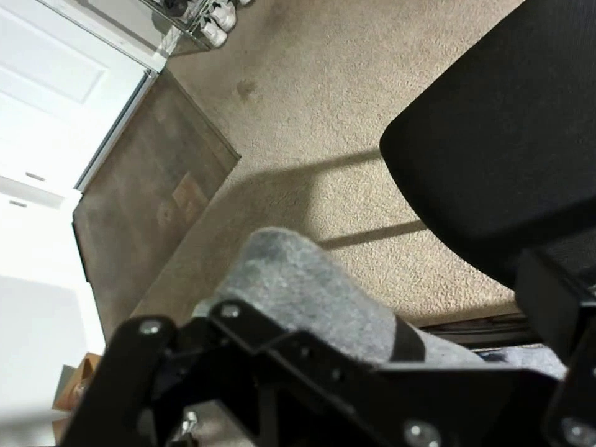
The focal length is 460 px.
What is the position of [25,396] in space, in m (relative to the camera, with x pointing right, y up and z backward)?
(-1.069, -0.680, -1.826)

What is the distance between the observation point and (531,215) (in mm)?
624

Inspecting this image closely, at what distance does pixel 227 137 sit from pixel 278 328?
200.6 cm

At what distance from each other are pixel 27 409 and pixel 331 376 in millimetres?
2109

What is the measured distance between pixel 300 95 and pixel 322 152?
0.330m

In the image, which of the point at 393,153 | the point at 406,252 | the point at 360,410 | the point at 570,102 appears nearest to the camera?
the point at 360,410

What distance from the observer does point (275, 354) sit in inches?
3.58

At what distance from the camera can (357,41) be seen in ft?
5.501

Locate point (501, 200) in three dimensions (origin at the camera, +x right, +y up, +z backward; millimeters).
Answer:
(298, 34, -656)

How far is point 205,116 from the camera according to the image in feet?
7.359

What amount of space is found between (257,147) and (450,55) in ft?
2.715

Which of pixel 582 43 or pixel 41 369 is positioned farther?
pixel 41 369

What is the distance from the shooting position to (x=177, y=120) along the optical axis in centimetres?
244.1

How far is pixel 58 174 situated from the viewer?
284.9 cm

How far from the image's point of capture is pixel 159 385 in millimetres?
94

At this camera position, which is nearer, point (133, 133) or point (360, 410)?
point (360, 410)

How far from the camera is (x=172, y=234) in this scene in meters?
2.108

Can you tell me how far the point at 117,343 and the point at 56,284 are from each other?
104.17 inches

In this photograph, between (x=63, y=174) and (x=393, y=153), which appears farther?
(x=63, y=174)

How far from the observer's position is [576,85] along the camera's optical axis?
0.606m

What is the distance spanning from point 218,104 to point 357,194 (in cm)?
107.6

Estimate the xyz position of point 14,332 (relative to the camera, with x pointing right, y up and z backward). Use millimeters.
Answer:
(-1239, -477, -2035)

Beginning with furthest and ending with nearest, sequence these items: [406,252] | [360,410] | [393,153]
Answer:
[406,252]
[393,153]
[360,410]
